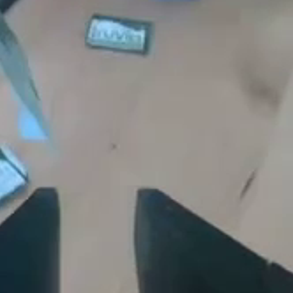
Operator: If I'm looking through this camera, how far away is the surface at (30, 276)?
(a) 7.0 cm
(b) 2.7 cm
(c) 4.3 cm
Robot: a
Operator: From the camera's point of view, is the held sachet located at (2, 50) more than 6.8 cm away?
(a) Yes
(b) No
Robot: a
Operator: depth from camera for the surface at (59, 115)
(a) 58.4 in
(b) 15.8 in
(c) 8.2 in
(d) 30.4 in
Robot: b
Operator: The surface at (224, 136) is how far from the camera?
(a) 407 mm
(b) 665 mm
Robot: a
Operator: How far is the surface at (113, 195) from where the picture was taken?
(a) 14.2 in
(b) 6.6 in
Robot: a
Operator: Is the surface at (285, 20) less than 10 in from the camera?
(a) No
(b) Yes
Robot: a
